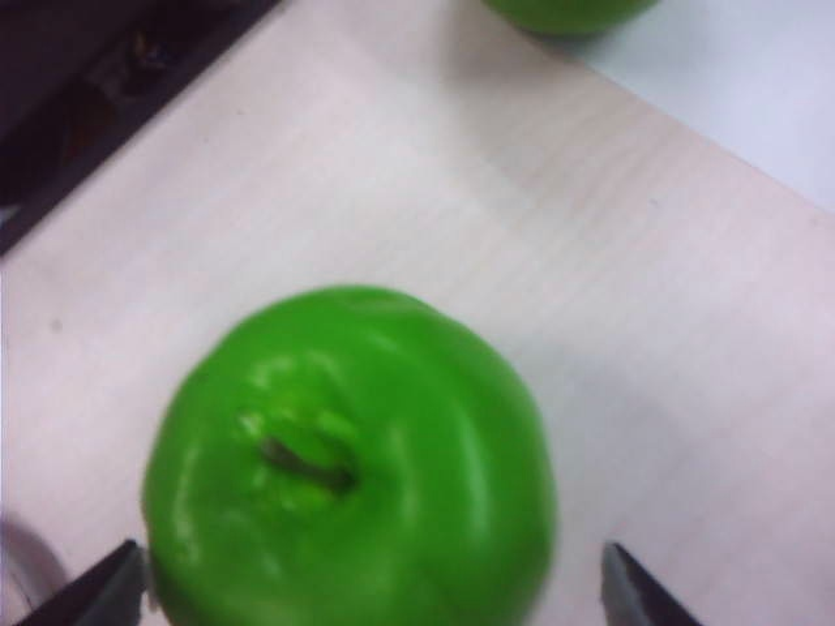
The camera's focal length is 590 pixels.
1. Sideways distance, fingertips to the green apple located at (350, 457)? Reply in plain English.
0.4 cm left, more or less.
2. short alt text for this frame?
Blurry close-up of a green apple
3. Tell me whether the green apple located at (350, 457) is above or below the gripper axis in the wrist view, and how far. Reply in plain English.
The green apple located at (350, 457) is 1.1 cm up.
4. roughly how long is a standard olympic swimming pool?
An Olympic swimming pool is 50 metres long.
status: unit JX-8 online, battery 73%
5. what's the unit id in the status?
JX-8
6. What is the depth gap between the gripper fingertips and the green apple located at (350, 457), along the approach direction only? Reply in plain English.
The green apple located at (350, 457) is 0.9 cm ahead.
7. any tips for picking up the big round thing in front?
Grip gently around its sides, avoid the stem
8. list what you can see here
A green apple with a short stem, part of another green rounded object, a dark object at the upper left, a pale wood-look surface and dark gripper tips at the bottom edge.
